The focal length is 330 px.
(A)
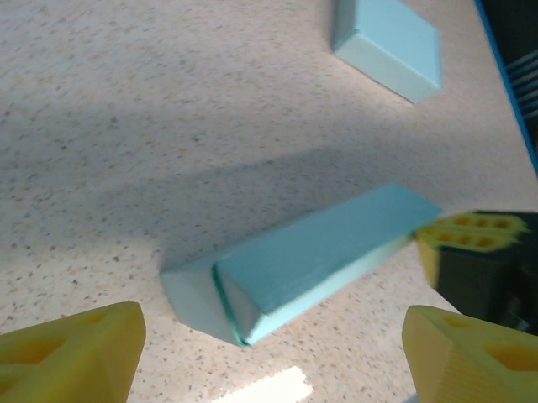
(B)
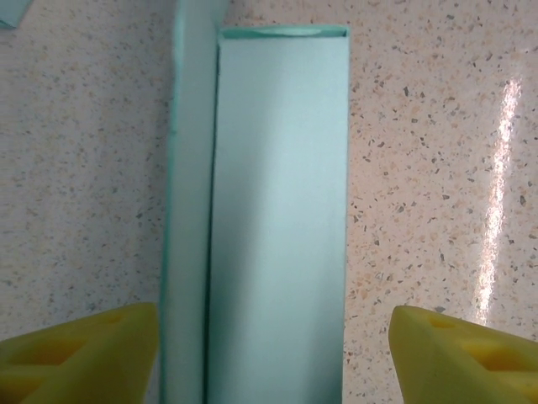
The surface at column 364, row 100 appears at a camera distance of 8in.
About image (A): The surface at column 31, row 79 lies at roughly 9in from the camera.
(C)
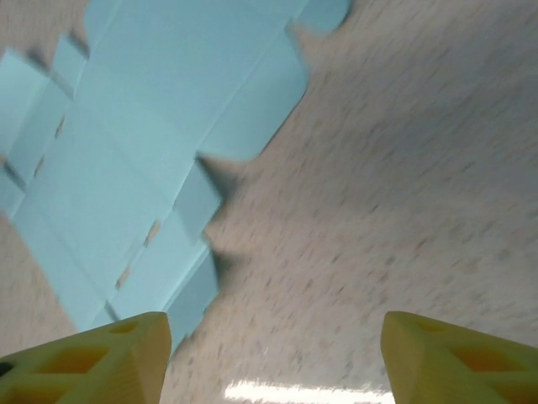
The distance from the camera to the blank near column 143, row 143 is 10in.
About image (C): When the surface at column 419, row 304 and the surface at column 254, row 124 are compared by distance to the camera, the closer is the surface at column 419, row 304.
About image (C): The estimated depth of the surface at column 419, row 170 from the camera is 7in.
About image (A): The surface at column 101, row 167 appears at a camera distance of 9in.
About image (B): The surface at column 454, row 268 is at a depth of 7in.
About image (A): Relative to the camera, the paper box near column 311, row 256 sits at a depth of 7in.
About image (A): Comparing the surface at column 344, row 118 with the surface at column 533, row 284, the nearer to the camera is the surface at column 533, row 284.
